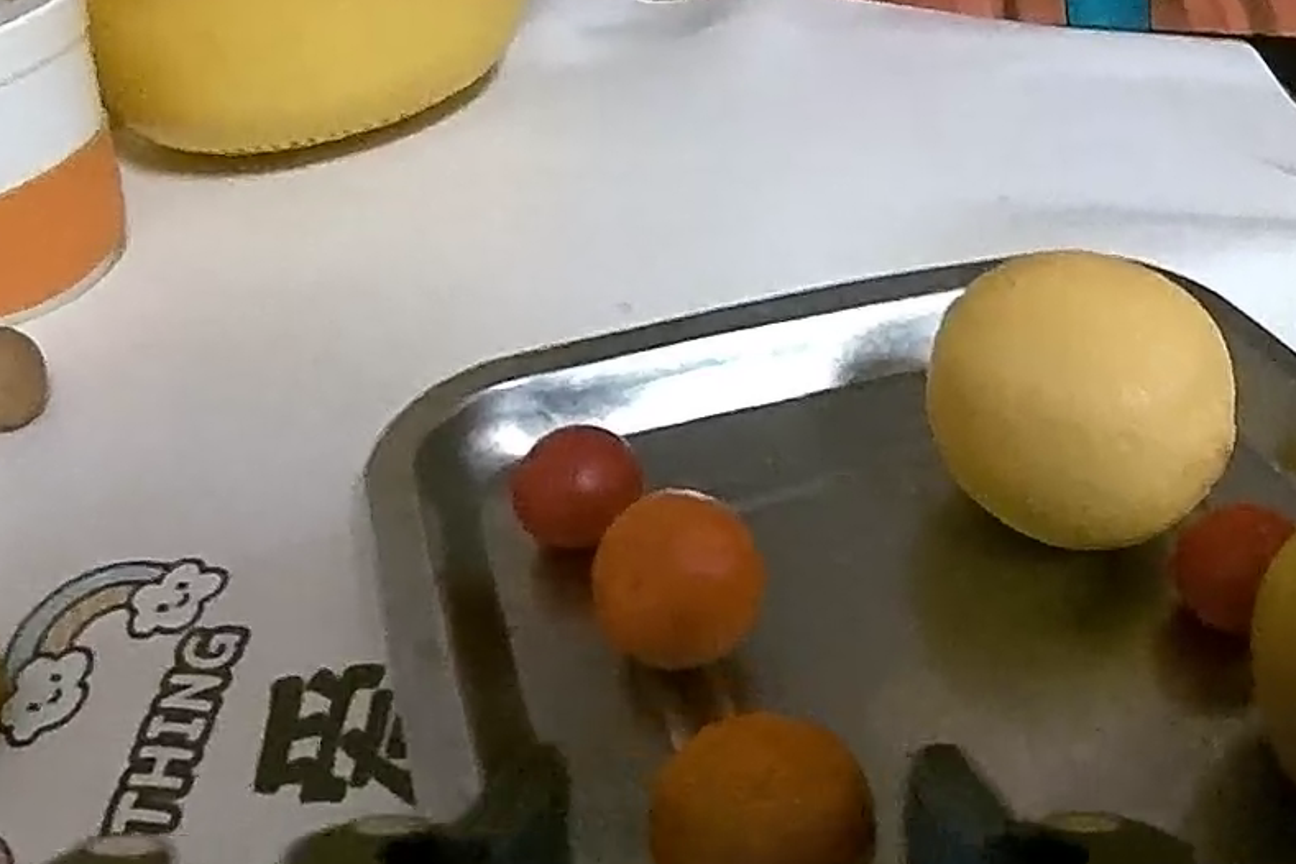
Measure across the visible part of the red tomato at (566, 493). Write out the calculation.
Physical size ≈ 2.5 cm
Endpoints: (527, 533), (621, 439)
Size in the image = √((621 - 527)² + (533 - 439)²) = 133 px
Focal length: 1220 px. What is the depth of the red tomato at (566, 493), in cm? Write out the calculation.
Depth = focal length × physical size / size in the image = 1220 × 2.5 / 133 = 22.9 cm
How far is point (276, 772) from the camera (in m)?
0.20
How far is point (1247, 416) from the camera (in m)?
0.26
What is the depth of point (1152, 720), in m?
0.20
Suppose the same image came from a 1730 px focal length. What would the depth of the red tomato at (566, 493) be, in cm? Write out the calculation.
Depth = focal length × physical size / size in the image = 1730 × 2.5 / 133 = 32.5 cm
